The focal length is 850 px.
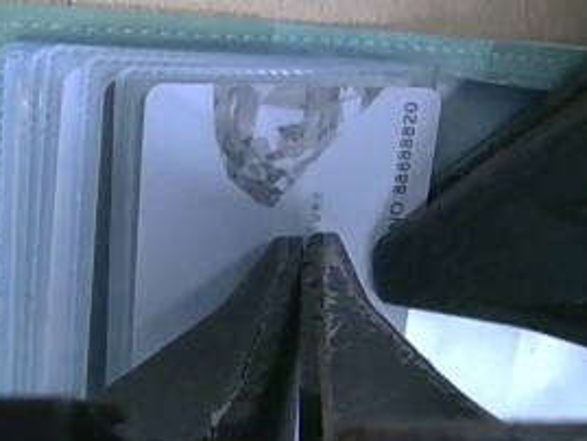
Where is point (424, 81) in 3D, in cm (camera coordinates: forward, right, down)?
(15.8, 2.5, -2.6)

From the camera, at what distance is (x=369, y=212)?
0.159 meters

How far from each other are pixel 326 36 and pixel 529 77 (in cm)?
4.4

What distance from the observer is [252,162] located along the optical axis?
0.486 feet

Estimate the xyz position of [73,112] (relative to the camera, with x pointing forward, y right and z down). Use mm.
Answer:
(143, -37, -18)

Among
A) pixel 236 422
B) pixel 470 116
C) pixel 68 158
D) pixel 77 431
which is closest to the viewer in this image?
pixel 77 431

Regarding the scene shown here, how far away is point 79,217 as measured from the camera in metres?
0.149

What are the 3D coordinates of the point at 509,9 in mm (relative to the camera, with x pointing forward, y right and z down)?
(166, 44, -43)

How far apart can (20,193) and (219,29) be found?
0.045 m

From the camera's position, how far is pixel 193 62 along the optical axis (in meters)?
0.147

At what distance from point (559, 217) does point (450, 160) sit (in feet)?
0.097

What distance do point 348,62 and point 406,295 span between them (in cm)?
4.5

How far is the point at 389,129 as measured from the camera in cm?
15.4

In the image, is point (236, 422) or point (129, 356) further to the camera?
point (129, 356)

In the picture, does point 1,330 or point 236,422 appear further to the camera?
point 1,330

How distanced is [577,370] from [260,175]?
0.330 feet

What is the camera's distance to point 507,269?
0.152 m

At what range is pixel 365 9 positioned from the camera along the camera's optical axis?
6.22 inches

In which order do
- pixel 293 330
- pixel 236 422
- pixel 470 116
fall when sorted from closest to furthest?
pixel 236 422
pixel 293 330
pixel 470 116

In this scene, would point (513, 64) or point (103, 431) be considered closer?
point (103, 431)

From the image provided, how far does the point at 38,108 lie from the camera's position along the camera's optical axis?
14.5 cm

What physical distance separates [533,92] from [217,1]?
2.66 inches

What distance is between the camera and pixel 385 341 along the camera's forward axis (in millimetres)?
96
